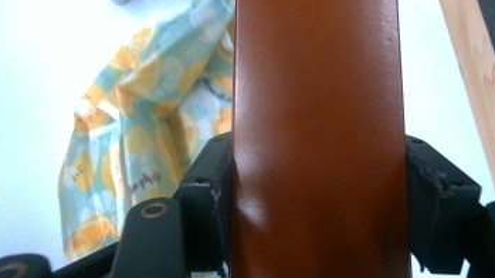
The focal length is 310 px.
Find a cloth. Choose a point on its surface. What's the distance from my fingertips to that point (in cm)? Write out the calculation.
Where the fingertips would meet: at (307, 159), depth ≈ 11.2 cm
Cloth: at (152, 109), depth ≈ 22.9 cm
Forward = object depth - fingertip depth = 22.9 - 11.2 = 11.7 cm
Right of the fingertips ≈ -10.6 cm
Down from the fingertips ≈ -3.0 cm
Straight-line distance = √(forward² + right² + down²) = √(11.7² + (-10.6)² + (-3.0)²) = 16.1 cm
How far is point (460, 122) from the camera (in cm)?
34.2
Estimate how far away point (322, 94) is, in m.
0.079
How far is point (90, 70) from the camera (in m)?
0.257
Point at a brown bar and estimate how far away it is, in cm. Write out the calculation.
Pixel: (319, 237)
Opposite edges: (234, 141), (403, 141)
Apparent span = 403 - 234 = 169 px
Real span ≈ 4.3 cm
Depth = focal length · real span / apparent span = 310 · 4.3 / 169 = 7.9 cm
